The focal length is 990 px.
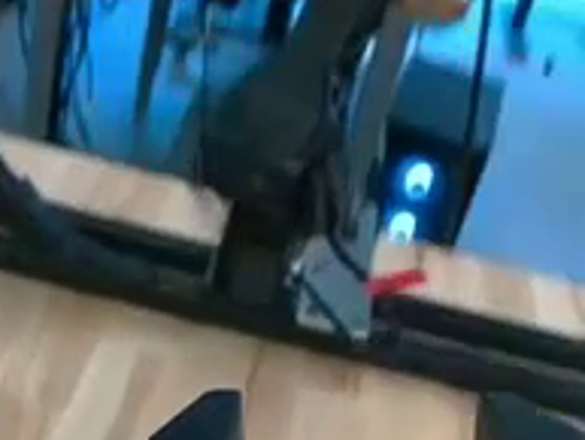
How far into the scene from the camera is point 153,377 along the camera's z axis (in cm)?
60.5

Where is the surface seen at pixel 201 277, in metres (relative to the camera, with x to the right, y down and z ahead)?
(-0.063, 0.040, 0.682)

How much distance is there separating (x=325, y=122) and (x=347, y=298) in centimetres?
13.9

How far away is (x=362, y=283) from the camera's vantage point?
2.244 ft

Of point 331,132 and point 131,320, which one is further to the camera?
point 131,320

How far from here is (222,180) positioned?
61.2 cm

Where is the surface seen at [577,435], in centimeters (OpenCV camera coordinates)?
(2.7, 2.0, 9.3)

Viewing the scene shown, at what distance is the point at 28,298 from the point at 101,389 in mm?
96

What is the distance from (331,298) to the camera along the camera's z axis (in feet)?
2.175

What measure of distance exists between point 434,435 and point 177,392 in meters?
0.164

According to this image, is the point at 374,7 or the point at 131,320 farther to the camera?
the point at 131,320

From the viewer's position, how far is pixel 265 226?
0.635 metres

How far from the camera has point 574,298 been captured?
806 millimetres

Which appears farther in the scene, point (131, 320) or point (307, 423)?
point (131, 320)

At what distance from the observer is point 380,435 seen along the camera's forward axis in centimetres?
60.8

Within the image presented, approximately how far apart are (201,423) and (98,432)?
0.482 meters

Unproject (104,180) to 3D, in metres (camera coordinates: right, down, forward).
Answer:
(-0.150, -0.031, 0.792)

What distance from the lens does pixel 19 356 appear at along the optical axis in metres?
0.594

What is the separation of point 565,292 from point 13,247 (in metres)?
0.439

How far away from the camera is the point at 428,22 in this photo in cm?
156.8

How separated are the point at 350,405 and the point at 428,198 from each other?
152.6cm
